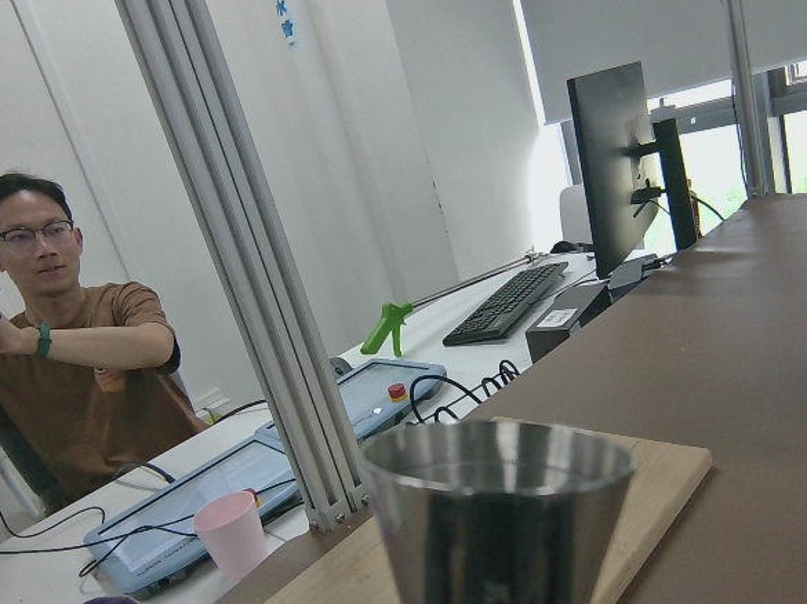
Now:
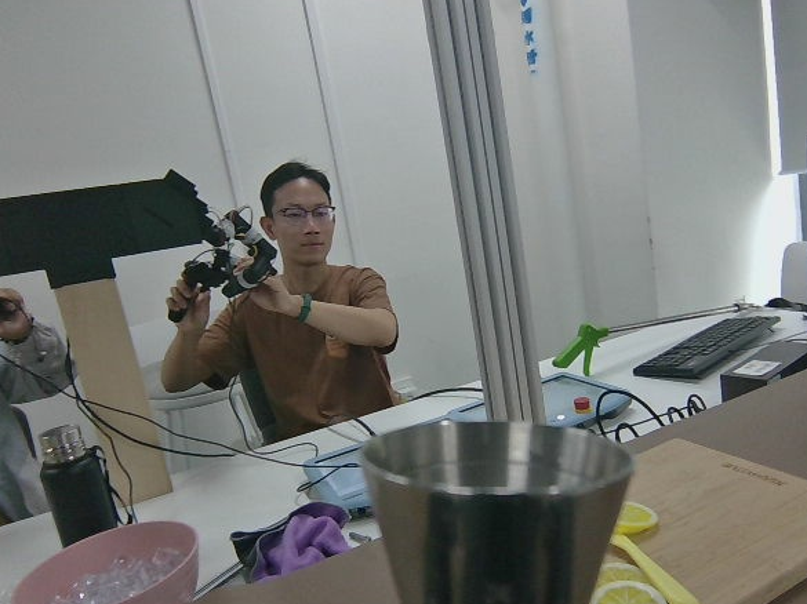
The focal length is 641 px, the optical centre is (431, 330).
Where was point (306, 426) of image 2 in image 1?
[95, 481]
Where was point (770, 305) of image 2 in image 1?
[556, 250]
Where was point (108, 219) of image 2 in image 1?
out of view
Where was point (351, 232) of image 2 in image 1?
[116, 243]
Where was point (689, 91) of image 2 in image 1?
[448, 52]
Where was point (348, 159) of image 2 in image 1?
[94, 159]
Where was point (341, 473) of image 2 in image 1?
[131, 542]
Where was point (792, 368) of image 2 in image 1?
[589, 313]
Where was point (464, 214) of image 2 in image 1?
[198, 210]
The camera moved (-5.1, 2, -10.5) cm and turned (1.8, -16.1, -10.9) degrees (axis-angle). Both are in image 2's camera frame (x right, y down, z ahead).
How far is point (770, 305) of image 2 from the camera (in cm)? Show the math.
Match in image 1: (556, 250)
Lens distortion: small
Corrected for the turn = (556, 250) rotated by (-1.8, 16.1, 10.9) degrees = (771, 309)
Disparity in y = 309 − 305 = 4 px, too small to triangulate
Depth by eye ≈ 236.2 cm
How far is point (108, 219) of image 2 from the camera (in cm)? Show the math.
Match in image 1: out of view, so can't triangulate
Depth by eye ≈ 106.7 cm
